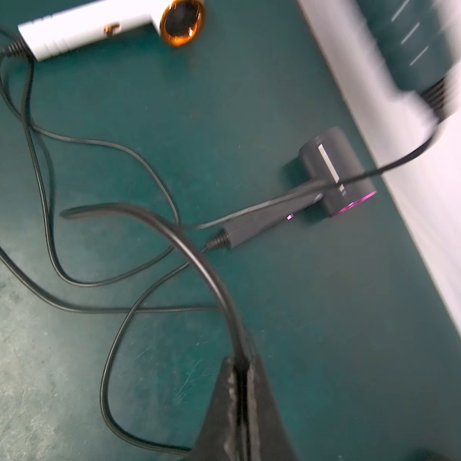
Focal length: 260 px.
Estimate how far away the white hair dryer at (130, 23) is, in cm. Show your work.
Real size ≈ 24.5 cm
Edge pixels: (21, 35), (205, 16)
Apparent size = √((205 − 21)² + (35 − 16)²) = 185 px
Depth = focal length × real size / apparent size = 260 × 24.5 / 185 = 34.4 cm
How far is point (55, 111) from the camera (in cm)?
33.6
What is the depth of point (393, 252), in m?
0.467
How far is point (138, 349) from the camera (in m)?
0.303
